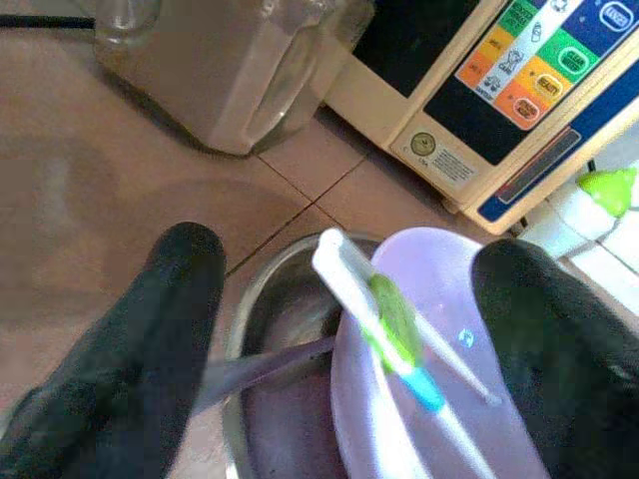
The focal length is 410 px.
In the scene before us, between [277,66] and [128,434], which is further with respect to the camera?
[277,66]

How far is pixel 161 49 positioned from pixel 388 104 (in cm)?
17.1

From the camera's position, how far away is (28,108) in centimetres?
19.1

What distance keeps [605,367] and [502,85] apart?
0.873ft

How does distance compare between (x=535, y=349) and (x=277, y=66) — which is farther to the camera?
(x=277, y=66)

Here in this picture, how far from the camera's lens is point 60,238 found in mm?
158

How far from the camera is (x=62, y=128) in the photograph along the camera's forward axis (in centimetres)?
19.4

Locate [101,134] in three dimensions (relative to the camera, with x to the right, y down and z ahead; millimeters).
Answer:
(-113, -55, 205)

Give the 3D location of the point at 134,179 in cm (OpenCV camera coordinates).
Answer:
(-9.2, -3.1, 19.7)

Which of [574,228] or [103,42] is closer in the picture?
[103,42]

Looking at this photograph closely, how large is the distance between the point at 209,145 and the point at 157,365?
0.178m

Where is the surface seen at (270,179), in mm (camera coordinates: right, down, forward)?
(-33, -39, 256)

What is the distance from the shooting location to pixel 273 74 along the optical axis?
200mm

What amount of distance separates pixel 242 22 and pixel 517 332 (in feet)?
0.573

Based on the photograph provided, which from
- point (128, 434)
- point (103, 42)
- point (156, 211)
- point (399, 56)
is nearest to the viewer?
point (128, 434)

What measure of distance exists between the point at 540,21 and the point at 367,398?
0.866 ft

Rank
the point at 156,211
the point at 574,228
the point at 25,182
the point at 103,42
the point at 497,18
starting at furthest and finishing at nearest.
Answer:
the point at 574,228 > the point at 497,18 > the point at 103,42 > the point at 156,211 > the point at 25,182

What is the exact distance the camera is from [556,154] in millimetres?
286

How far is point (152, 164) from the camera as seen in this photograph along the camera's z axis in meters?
0.210

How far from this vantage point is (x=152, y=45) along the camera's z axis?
20.4cm

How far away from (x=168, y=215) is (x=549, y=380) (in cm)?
17.3

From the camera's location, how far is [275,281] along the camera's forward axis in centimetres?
16.9

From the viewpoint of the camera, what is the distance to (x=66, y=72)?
21.9cm
